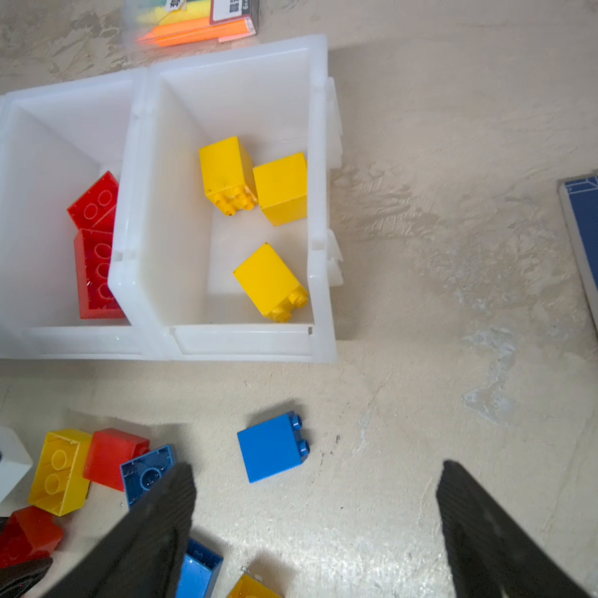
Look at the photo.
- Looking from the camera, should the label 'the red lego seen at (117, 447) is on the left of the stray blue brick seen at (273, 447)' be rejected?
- No.
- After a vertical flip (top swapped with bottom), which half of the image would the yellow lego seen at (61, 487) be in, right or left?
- Left.
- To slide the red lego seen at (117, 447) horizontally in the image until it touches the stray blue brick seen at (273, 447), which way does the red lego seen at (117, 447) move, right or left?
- Right.
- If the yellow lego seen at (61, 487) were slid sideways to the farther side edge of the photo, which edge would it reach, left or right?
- Right.
